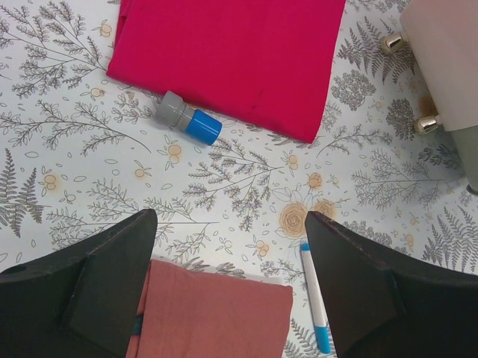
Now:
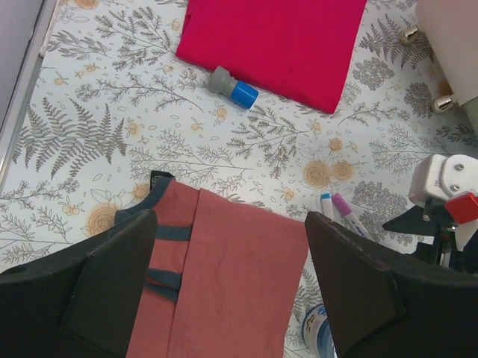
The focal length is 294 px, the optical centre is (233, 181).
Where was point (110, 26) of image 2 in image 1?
[5, 30]
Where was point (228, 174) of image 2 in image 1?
[187, 233]
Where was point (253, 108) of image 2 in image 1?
[216, 142]
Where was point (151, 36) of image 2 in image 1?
[70, 46]
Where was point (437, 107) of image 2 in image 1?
[420, 128]
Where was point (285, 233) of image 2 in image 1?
[262, 305]
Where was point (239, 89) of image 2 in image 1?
[197, 121]
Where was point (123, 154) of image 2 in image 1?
[38, 221]
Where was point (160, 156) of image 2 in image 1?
[94, 218]
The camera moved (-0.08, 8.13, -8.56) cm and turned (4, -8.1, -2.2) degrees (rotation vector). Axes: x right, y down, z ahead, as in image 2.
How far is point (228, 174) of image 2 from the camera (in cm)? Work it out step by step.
Match in image 1: (187, 233)
Lens distortion: small
Without the rotation = (187, 233) rotated by (-4, 8.1, 2.2) degrees = (226, 253)
Shift in y = 253 − 174 = 79 px
Pixels from centre = 253 − 181 = 72 px
Depth = (focal length × move down − pixels from centre × move ahead) / shift = (294 × 8.13 − 72 × (-8.56)) / 79 = (2390.22 − (-616.32)) / 79 = 3006.54 / 79 = 38.1 cm
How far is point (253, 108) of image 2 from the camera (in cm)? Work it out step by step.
Match in image 1: (216, 142)
Lens distortion: small
Without the rotation = (216, 142) rotated by (-4, 8.1, 2.2) degrees = (259, 163)
Shift in y = 163 − 108 = 55 px
Pixels from centre = 163 − 181 = -18 px
Depth = (focal length × move down − pixels from centre × move ahead) / shift = (294 × 8.13 − (-18) × (-8.56)) / 55 = (2390.22 − 154.08) / 55 = 2236.14 / 55 = 40.7 cm
